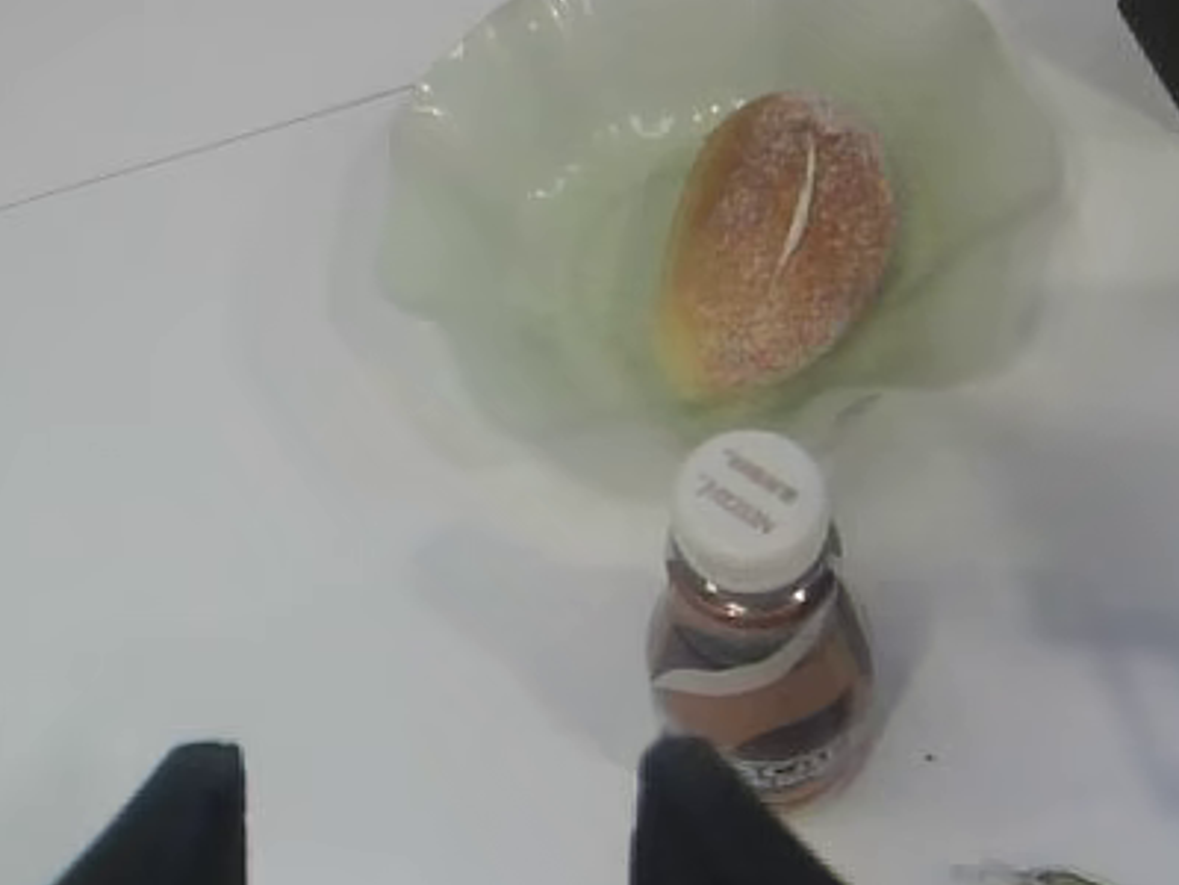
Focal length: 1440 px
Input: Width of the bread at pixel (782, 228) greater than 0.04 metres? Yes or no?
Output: yes
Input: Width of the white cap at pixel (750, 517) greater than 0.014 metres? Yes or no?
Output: yes
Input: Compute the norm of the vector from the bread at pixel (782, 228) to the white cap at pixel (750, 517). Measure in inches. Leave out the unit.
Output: 7.0
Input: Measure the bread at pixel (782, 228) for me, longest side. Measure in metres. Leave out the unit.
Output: 0.098
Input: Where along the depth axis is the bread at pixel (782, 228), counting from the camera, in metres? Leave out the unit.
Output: 0.446
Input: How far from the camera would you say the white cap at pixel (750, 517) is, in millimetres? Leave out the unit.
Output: 295
